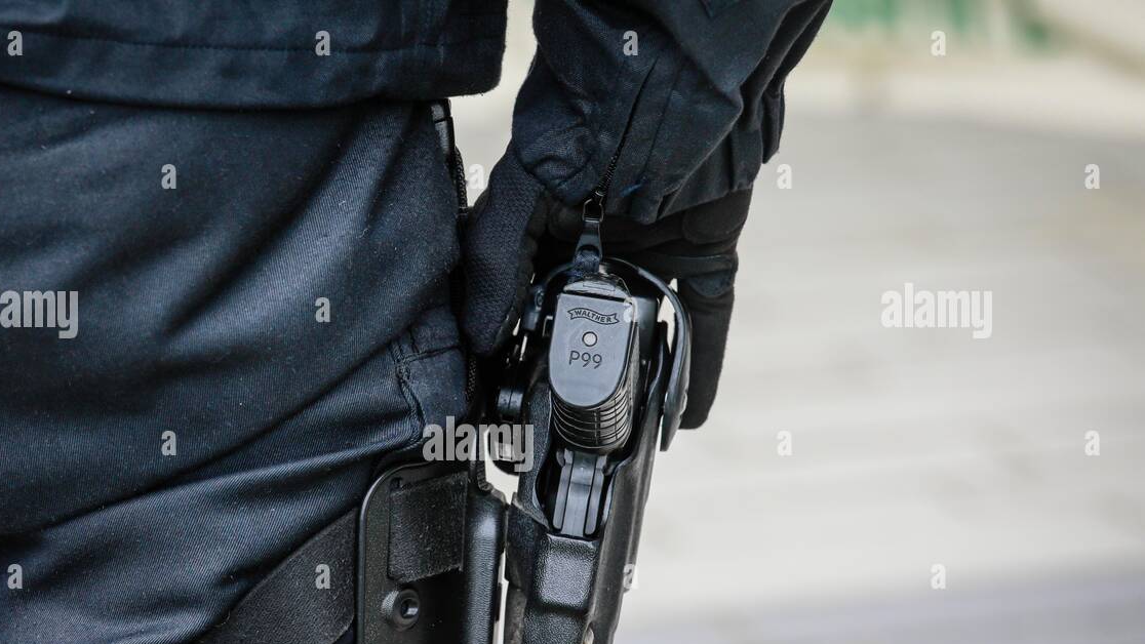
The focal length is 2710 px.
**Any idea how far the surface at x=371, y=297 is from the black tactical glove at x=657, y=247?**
approx 14.3 cm

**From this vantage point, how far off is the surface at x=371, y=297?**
105.9 cm from the camera.

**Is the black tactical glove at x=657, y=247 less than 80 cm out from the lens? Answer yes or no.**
No

